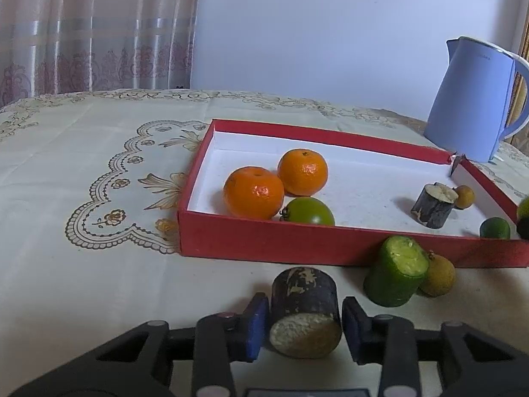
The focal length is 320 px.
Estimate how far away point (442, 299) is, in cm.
20.2
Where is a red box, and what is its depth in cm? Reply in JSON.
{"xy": [274, 241], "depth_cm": 19.0}
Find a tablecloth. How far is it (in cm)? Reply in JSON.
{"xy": [81, 194], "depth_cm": 21.9}
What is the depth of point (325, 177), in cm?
27.1
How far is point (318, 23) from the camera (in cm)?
98.8
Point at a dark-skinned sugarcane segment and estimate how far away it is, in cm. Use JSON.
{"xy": [306, 312], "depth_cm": 12.8}
